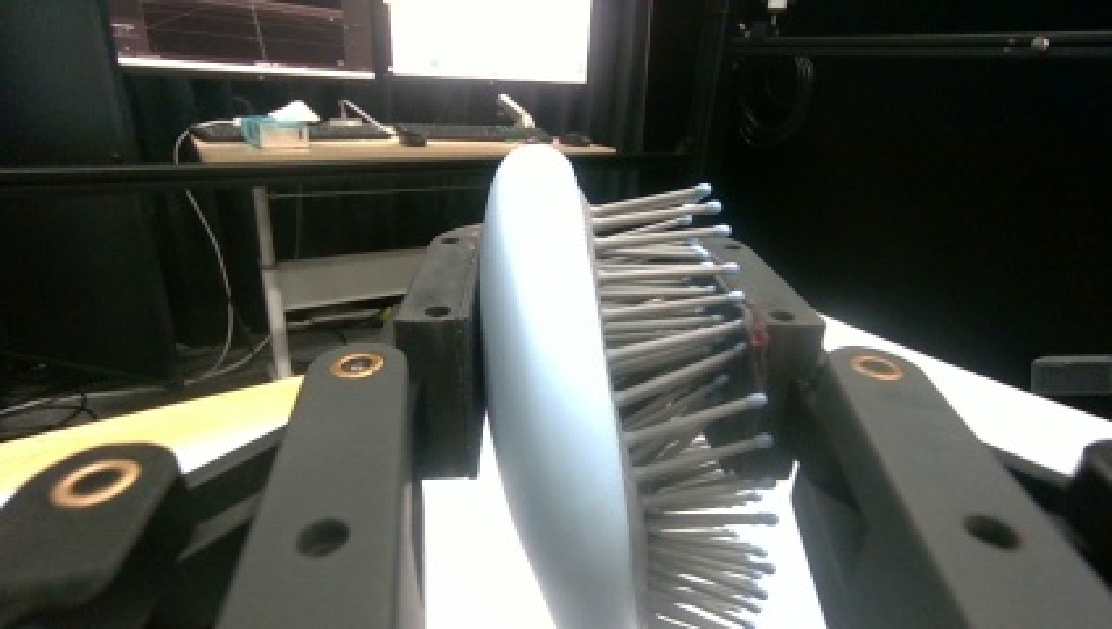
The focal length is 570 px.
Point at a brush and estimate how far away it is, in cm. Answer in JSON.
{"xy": [573, 336], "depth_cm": 8.1}
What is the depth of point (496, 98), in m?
1.873
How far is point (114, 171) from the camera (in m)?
0.897
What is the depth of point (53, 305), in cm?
138.3
